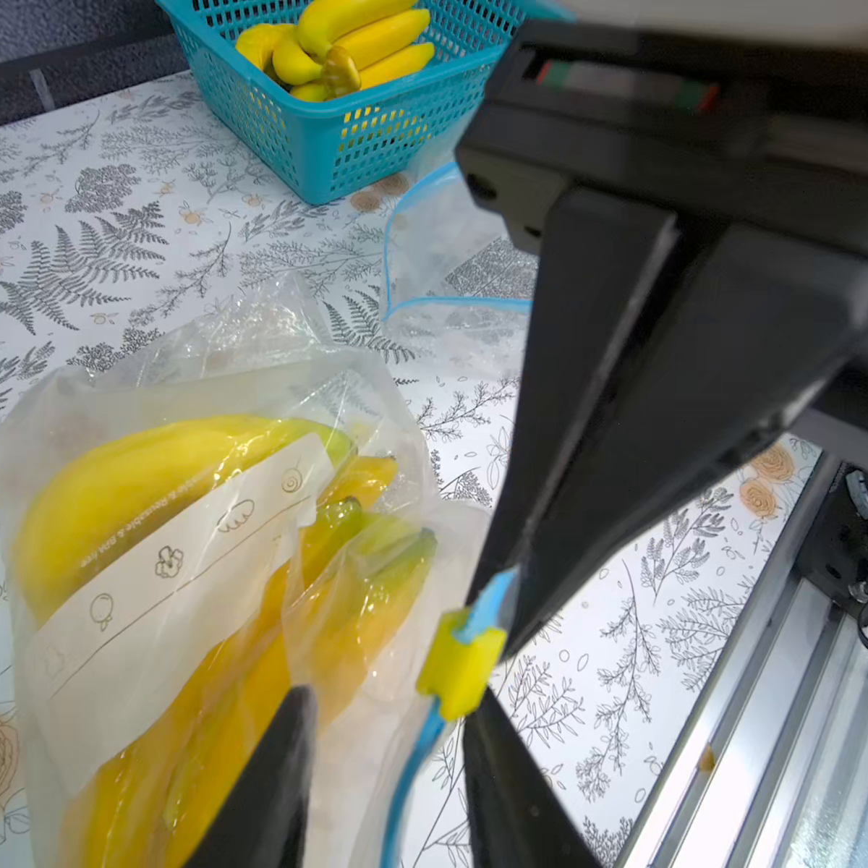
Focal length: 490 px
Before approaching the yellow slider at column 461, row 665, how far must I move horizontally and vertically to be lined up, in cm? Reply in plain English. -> Lining up the fingers on the yellow slider at column 461, row 665 means moving them 1.4 cm to the right and 1.5 cm up.
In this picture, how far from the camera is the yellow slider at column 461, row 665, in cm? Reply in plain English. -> The distance between the camera and the yellow slider at column 461, row 665 comes out to 8.5 cm.
